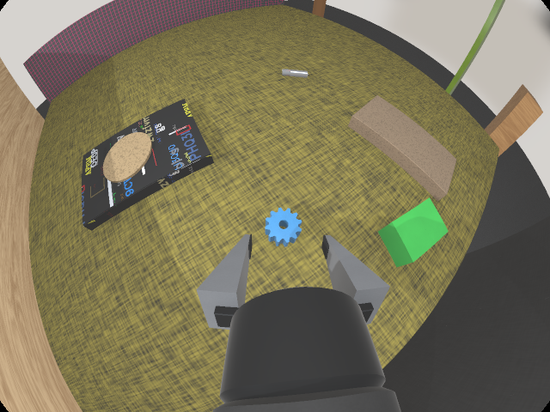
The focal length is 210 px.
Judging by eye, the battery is 352 mm from the camera.
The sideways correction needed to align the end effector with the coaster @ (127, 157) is 220 mm left.
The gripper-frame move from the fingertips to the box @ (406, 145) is 191 mm right, 72 mm up and 135 mm forward.
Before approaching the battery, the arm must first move 32 mm right and 190 mm up.
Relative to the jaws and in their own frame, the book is 158 mm left, 40 mm up and 92 mm forward.
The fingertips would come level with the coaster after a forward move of 107 mm.
